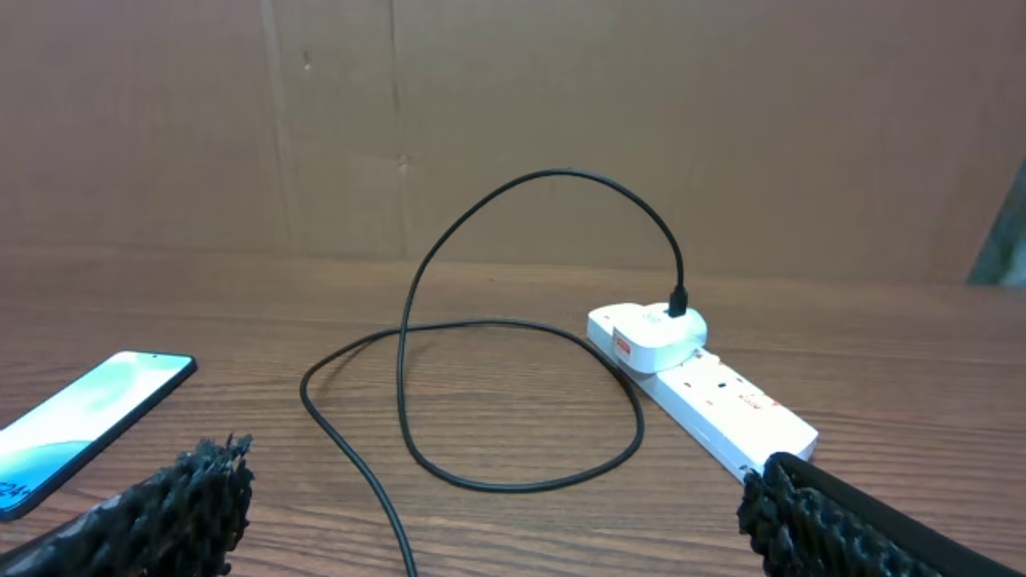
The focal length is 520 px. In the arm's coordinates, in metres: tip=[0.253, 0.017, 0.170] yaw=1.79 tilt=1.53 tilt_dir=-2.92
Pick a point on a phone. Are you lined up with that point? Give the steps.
Phone: pixel (52, 441)
Spot straight below the gripper: below the image
Offset right in the image ≈ -0.302 m
Offset up in the image ≈ 0.187 m
Image right, in the arm's axes = (cos(yaw), sin(yaw)) = (cos(1.79), sin(1.79)) = (-0.217, 0.976)
Image up, in the arm's axes = (-sin(yaw), cos(yaw)) = (-0.976, -0.217)
Move = offset right × image right + offset up × image up = -0.302 × (-0.217, 0.976) + 0.187 × (-0.976, -0.217) = (-0.117, -0.335) m
Target = tip + move = (0.253, 0.017) + (-0.117, -0.335) = (0.136, -0.318) m
Distance to move = √((-0.117)² + (-0.335)²) = 0.355 m
Lined up (within 0.02 m)? 0.355 ≥ 0.02, so no
